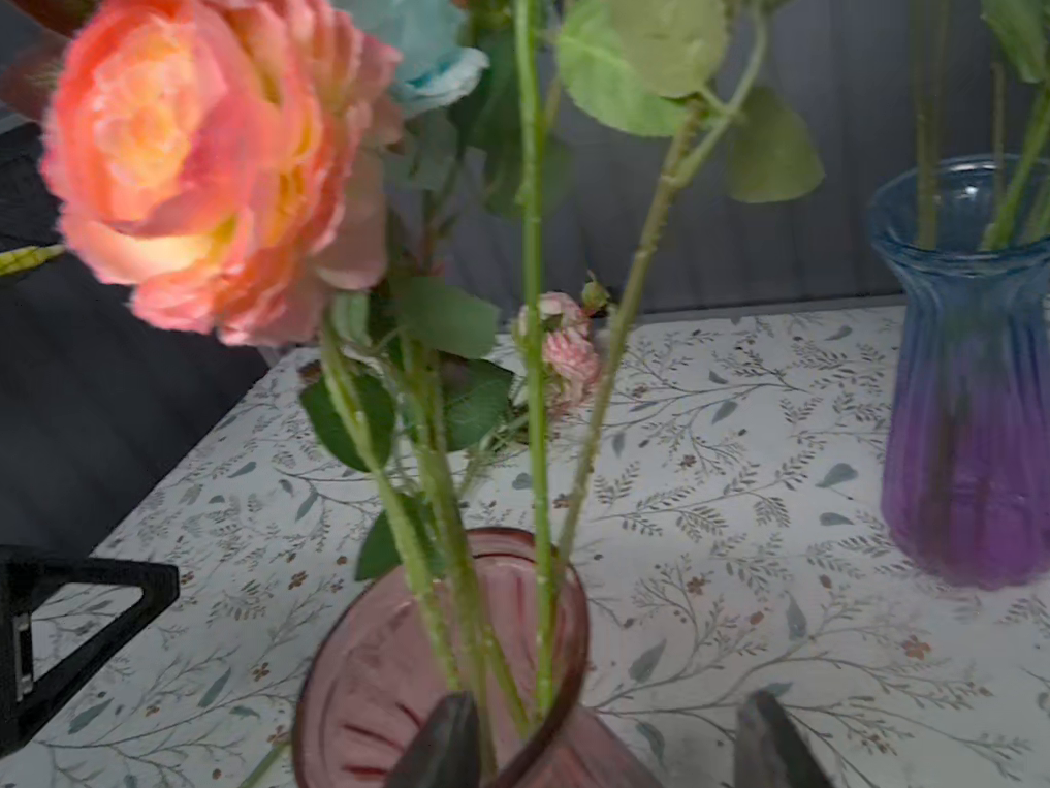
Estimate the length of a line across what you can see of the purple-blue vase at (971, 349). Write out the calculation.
True size ~ 22.6 cm
Edges: (956, 584), (984, 159)
Size in the image = sqrt((984 - 956)**2 + (584 - 159)**2) = 426 px
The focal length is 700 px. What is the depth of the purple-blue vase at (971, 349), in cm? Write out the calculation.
Depth = focal length * true size / size in the image = 700 * 22.6 / 426 = 37.1 cm
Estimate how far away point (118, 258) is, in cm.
14.6
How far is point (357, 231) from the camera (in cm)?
16.0
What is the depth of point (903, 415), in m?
0.40
